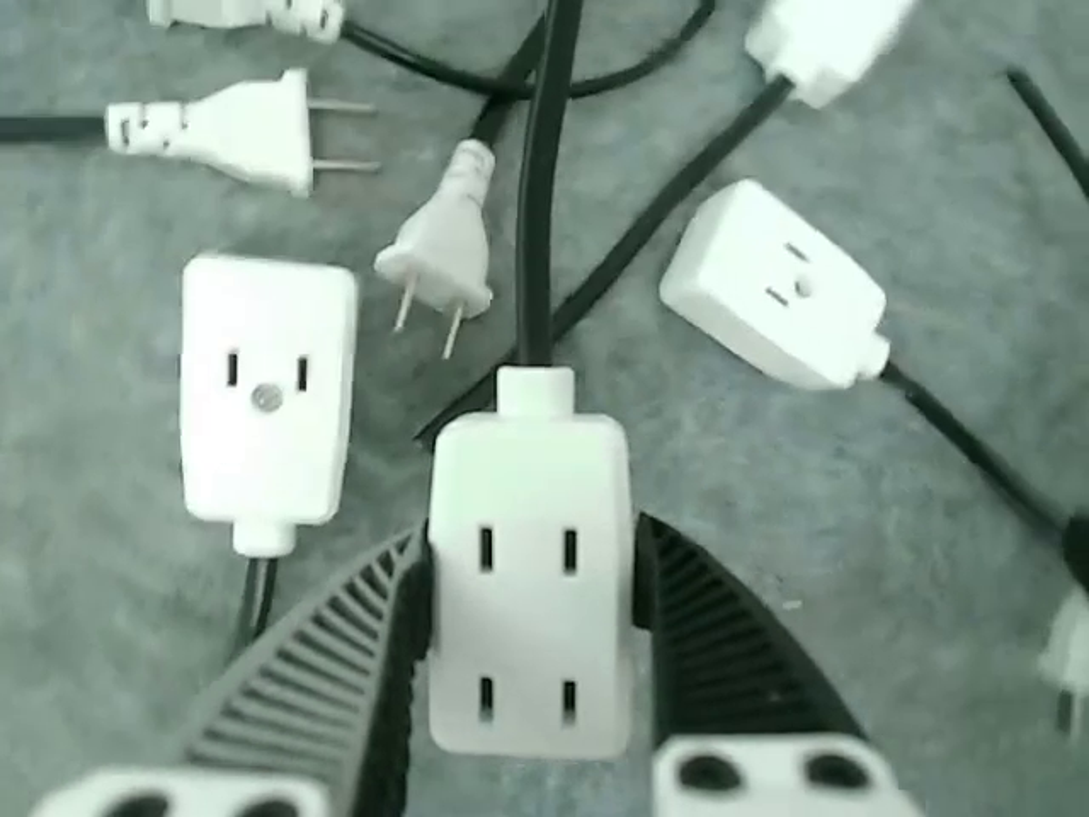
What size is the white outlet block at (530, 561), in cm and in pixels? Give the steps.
Physical size ~ 5.6 cm
Endpoints: (530, 370), (530, 756)
Apparent size = 756 - 370 = 386 px
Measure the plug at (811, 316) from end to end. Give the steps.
Physical size ~ 5.9 cm
Endpoints: (688, 226), (882, 367)
Apparent size = sqrt((882 - 688)**2 + (367 - 226)**2) = 240 px
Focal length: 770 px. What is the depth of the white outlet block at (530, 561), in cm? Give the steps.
Depth = focal length * physical size / apparent size = 770 * 5.6 / 386 = 11.2 cm
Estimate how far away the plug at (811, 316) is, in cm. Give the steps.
Depth = focal length * physical size / apparent size = 770 * 5.9 / 240 = 18.9 cm
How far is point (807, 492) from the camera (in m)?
0.195
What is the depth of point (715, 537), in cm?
18.6
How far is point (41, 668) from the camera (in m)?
0.146
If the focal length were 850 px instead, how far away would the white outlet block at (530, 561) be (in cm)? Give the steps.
Depth = focal length * physical size / apparent size = 850 * 5.6 / 386 = 12.3 cm
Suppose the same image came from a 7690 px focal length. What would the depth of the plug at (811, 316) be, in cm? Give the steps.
Depth = focal length * physical size / apparent size = 7690 * 5.9 / 240 = 189.0 cm
